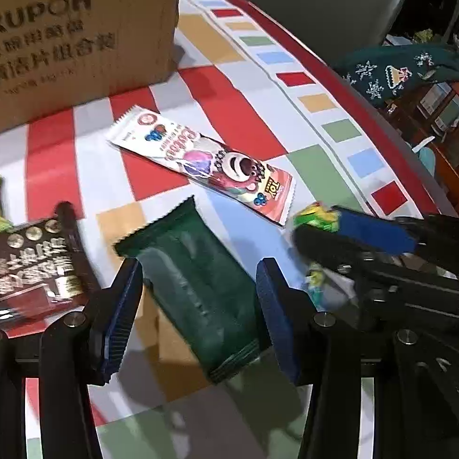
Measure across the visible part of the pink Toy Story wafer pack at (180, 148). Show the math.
True size ≈ 12.9 cm
Opposite edges: (119, 119), (291, 202)
Size in the image = sqrt((291 - 119)^2 + (202 - 119)^2) = 191 px
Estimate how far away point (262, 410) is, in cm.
11.7
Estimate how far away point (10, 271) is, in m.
0.120
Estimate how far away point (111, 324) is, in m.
0.077
